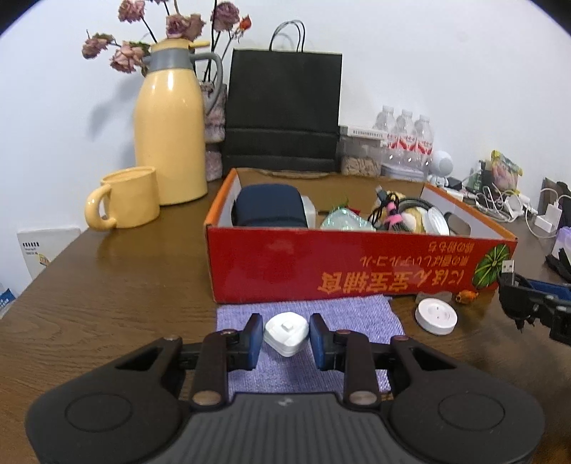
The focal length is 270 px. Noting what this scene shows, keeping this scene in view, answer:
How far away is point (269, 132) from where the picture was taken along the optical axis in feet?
1.786

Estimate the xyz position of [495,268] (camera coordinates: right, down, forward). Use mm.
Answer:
(233, 12, 228)

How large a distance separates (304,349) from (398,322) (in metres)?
0.082

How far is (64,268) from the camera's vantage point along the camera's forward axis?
0.805ft

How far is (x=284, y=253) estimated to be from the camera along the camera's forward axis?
0.633 feet

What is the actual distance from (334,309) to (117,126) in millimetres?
759

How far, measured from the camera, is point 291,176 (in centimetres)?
38.6

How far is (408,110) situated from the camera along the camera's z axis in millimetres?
622

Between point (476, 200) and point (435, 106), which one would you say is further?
point (476, 200)

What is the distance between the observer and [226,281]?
20.2 centimetres

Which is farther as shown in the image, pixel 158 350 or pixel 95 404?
pixel 158 350

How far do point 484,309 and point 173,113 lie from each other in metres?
0.518

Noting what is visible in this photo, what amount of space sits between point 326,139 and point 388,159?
8.23 inches

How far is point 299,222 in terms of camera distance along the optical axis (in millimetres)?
252

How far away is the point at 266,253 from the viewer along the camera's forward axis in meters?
0.192

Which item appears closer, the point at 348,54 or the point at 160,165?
the point at 160,165

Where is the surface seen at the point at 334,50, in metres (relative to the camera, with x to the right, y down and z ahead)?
(0.128, -0.547, 0.536)

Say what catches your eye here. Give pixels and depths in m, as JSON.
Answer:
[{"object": "brown wooden table", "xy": [107, 286], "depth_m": 0.227}, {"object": "white rounded-square plug adapter", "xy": [286, 332], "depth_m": 0.144}, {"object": "red cardboard box", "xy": [357, 264], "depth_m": 0.204}, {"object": "purple knitted cloth", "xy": [357, 318], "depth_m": 0.201}, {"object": "white round puck", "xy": [436, 316], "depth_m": 0.200}]
